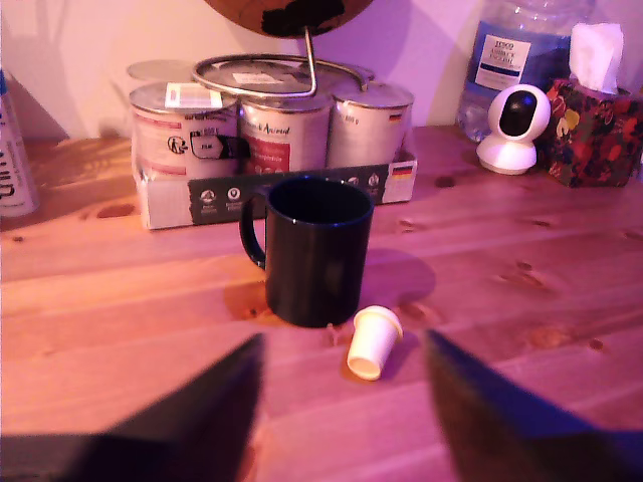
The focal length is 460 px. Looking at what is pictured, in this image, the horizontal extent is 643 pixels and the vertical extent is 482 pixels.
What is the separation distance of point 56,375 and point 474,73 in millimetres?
700

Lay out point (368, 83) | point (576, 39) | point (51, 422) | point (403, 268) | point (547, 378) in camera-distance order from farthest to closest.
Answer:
1. point (576, 39)
2. point (368, 83)
3. point (403, 268)
4. point (547, 378)
5. point (51, 422)

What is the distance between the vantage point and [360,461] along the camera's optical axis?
10.62 inches

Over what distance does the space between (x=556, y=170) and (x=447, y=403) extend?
0.638 meters

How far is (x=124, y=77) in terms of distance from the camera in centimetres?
61.4

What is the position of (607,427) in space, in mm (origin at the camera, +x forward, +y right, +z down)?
(304, 190, 123)

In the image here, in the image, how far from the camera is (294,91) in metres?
0.476

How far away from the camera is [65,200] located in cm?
49.3

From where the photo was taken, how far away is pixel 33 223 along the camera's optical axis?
1.477 feet

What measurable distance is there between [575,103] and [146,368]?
612 millimetres

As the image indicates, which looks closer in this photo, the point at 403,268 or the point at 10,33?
the point at 403,268

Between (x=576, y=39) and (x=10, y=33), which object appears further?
(x=576, y=39)

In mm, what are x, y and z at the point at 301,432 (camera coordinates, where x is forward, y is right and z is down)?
(282, -11, 117)

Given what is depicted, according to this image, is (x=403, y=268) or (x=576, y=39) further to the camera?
(x=576, y=39)

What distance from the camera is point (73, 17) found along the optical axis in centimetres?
55.8

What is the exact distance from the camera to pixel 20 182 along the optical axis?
0.444 metres

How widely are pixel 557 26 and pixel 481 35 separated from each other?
10.5cm

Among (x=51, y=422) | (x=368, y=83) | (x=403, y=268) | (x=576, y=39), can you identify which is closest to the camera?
(x=51, y=422)

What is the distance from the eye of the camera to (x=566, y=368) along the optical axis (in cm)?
34.6

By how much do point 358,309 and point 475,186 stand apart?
1.040 ft

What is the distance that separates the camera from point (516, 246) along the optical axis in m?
0.490

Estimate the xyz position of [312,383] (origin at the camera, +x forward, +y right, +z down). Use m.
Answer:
(0.314, -0.005, 0.097)
